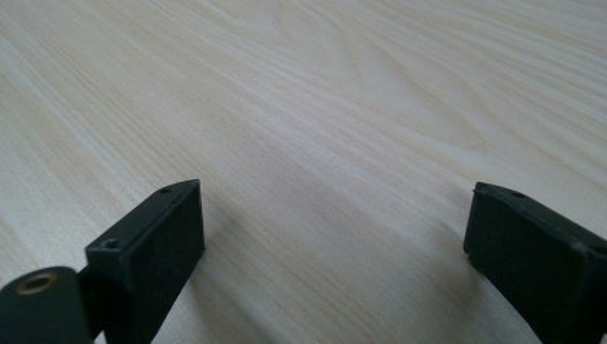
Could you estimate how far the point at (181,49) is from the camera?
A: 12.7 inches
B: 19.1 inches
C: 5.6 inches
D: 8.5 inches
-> C
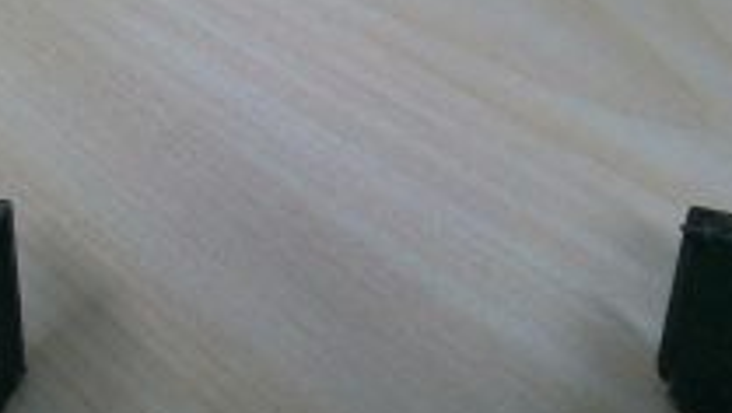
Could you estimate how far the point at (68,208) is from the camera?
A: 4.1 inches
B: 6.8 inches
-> A
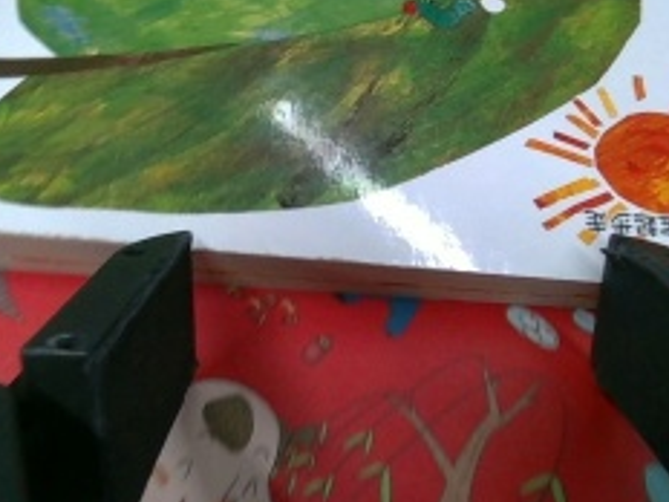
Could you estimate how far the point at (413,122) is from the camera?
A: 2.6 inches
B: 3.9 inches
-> B
